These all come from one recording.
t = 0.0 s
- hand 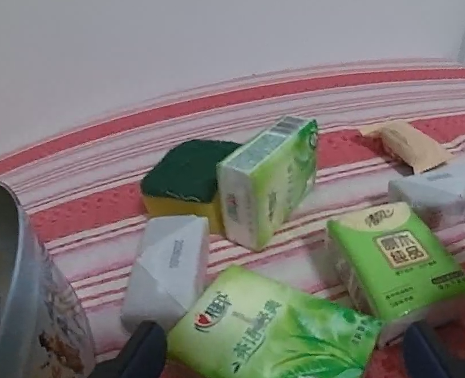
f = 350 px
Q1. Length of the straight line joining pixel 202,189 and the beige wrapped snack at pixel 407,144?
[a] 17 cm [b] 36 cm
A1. [a] 17 cm

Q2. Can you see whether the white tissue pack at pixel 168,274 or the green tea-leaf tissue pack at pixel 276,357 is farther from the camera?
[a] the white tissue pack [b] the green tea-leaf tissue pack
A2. [a] the white tissue pack

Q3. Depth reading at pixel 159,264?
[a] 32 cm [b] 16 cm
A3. [b] 16 cm

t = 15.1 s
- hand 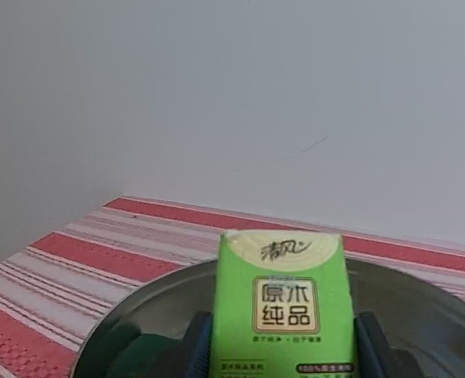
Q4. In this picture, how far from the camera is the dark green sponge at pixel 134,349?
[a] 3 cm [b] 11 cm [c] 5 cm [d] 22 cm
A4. [d] 22 cm

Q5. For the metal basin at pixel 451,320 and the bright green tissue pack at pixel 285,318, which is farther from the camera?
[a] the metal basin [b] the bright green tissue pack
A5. [a] the metal basin

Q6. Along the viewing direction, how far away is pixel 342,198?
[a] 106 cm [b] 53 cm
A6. [b] 53 cm

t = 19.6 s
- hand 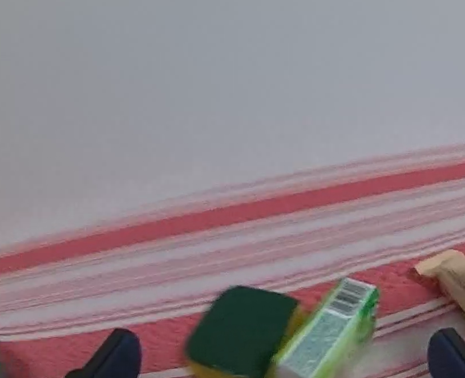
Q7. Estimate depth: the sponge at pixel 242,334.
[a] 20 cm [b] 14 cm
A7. [a] 20 cm

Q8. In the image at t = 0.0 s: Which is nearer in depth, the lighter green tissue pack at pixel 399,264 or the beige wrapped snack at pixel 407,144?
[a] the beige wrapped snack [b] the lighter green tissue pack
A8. [b] the lighter green tissue pack

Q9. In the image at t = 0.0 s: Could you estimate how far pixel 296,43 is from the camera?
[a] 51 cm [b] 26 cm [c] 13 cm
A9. [a] 51 cm

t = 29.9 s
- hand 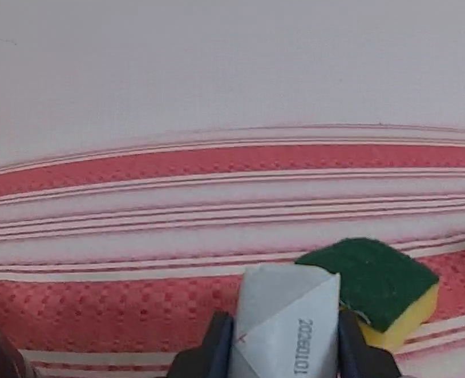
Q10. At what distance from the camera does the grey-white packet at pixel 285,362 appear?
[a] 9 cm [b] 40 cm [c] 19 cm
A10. [a] 9 cm

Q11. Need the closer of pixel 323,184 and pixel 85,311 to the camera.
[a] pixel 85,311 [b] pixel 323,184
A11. [a] pixel 85,311

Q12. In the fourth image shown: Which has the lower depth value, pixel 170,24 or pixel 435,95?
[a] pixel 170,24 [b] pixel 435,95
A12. [a] pixel 170,24

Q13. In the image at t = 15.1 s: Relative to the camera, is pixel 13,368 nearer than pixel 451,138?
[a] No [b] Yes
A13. [b] Yes

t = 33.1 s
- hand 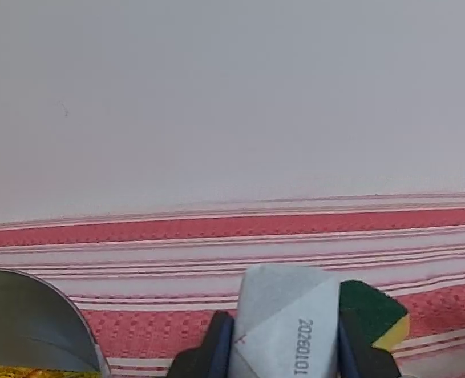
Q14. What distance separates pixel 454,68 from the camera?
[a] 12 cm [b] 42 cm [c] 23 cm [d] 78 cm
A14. [b] 42 cm

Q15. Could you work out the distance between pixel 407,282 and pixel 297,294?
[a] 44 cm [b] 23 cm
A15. [b] 23 cm

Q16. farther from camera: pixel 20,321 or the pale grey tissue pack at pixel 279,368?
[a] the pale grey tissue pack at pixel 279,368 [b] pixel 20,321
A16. [b] pixel 20,321

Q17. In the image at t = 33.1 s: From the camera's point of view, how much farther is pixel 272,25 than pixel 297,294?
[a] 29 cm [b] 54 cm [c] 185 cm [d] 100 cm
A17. [a] 29 cm

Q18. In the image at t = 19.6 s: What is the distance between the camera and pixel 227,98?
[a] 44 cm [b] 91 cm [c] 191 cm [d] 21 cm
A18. [a] 44 cm

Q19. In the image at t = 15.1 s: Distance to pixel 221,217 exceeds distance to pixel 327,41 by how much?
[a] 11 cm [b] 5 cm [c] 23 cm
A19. [a] 11 cm

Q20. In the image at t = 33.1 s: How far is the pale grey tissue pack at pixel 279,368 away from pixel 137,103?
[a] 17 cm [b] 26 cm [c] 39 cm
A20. [c] 39 cm

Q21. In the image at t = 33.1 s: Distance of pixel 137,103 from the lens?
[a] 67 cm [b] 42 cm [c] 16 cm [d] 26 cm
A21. [b] 42 cm

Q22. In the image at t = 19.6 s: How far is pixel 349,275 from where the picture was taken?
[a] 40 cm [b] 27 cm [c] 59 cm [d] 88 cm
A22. [b] 27 cm

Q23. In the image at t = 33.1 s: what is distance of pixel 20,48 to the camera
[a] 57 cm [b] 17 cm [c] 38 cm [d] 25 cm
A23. [c] 38 cm

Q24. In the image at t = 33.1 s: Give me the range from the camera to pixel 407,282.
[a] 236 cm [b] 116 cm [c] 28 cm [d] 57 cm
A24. [c] 28 cm

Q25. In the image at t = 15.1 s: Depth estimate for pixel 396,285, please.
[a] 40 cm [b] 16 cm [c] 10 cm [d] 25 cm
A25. [d] 25 cm

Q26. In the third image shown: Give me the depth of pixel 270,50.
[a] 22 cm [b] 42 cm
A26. [b] 42 cm

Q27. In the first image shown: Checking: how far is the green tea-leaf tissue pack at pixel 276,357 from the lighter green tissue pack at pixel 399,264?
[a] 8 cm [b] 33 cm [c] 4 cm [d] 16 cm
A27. [a] 8 cm

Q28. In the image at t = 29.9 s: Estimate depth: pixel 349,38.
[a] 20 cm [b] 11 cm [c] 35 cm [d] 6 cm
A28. [c] 35 cm

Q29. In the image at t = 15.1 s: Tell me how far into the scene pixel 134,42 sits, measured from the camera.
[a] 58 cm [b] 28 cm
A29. [a] 58 cm

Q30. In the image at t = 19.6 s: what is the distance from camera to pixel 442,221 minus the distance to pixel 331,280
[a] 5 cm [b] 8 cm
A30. [a] 5 cm

